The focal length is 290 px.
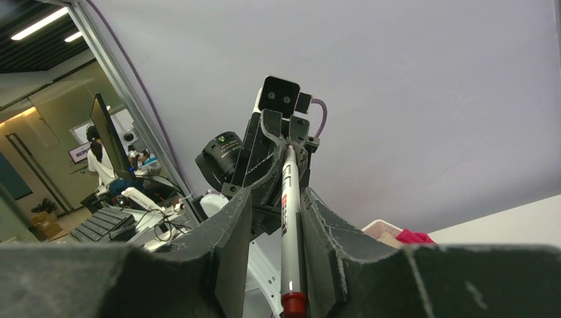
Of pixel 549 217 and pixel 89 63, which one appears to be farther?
pixel 89 63

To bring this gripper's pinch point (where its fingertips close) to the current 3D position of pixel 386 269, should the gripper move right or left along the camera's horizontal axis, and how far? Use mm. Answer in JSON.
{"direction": "right", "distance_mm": 16}

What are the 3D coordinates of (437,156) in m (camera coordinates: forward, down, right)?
(0.768, -0.011, 0.428)

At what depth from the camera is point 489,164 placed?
0.77 m

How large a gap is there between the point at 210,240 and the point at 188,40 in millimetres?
728

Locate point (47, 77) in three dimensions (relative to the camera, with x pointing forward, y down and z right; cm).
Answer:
(405.0, -118.2, -331.4)

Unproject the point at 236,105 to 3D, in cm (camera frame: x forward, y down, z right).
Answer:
(75.3, -14.3, -11.2)

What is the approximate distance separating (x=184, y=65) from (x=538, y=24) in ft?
2.72

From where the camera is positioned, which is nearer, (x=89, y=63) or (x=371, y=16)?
(x=371, y=16)

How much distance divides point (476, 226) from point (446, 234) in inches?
2.92

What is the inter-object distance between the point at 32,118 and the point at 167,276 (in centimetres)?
551.7

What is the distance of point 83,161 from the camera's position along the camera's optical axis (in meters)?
4.26

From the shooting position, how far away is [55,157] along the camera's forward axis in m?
4.32

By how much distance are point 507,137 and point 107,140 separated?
1044mm

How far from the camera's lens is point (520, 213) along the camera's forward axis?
0.73 meters

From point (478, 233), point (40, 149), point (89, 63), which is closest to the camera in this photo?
point (478, 233)

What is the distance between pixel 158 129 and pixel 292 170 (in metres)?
0.70

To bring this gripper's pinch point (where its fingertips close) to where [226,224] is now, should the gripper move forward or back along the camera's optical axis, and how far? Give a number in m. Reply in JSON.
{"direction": "back", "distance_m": 0.057}

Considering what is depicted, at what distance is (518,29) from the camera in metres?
0.65

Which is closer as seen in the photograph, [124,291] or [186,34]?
[124,291]

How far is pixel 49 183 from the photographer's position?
4463 millimetres

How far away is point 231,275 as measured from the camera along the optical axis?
0.271 feet

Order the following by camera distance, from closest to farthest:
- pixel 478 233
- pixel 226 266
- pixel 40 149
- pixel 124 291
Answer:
pixel 124 291 → pixel 226 266 → pixel 478 233 → pixel 40 149

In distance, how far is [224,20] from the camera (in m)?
0.68

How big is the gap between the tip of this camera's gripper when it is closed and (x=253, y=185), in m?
0.08

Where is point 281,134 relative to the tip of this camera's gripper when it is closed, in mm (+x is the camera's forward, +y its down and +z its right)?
(131, -42, 4)

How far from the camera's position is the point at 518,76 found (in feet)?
2.23
